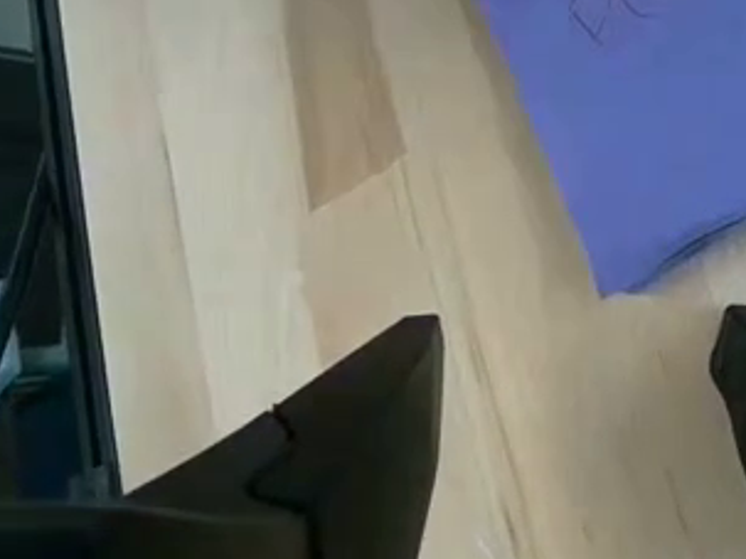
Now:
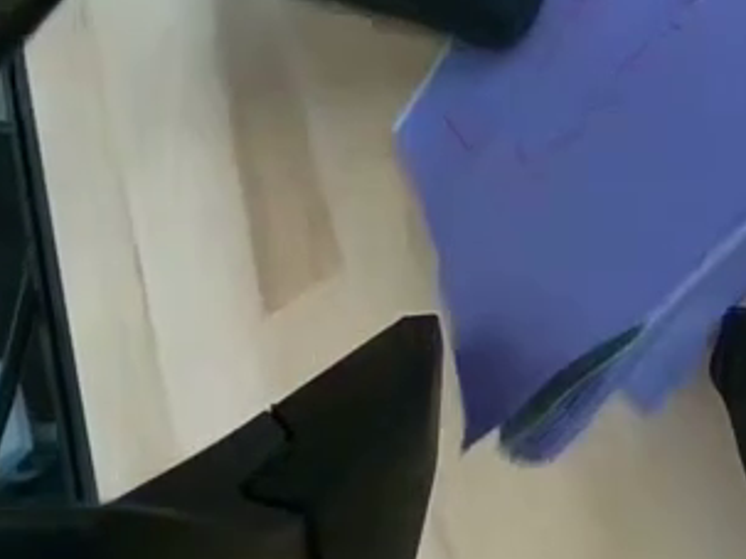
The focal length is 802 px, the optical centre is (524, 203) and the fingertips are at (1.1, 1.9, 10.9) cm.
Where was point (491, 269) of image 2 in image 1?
[577, 138]
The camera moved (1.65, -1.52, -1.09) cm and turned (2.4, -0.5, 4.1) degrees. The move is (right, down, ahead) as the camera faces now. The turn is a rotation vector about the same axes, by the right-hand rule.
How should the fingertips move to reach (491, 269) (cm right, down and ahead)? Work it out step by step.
Same point in image 1: (577, 138)
Lens distortion: small
Corrected for the turn = (577, 138) rotated by (-2.4, 0.5, -4.1) degrees = (580, 168)
Shift in y = 168 − 269 = -101 px
Pixels from centre = 168 − 203 = -35 px
Depth = (focal length × move down − pixels from centre × move ahead) / shift = (802 × (-1.52) − (-35) × (-1.09)) / (-101) = (-1219.04 − 38.15) / (-101) = -1257.19 / (-101) = 12.4 cm
Right of the camera = (x − centre x) × depth / focal length = (491 − 524) × 12.4 / 802 = -0.5 cm
Down from the camera = (y − centre y) × depth / focal length = (269 − 203) × 12.4 / 802 = 1.0 cm
From the fingertips = (right, down, depth) − fingertips = (-0.5, 1.0, 12.4) − (1.1, 1.9, 10.9) = (-1.6, -0.9, 1.5) cm
Between the fingers? no
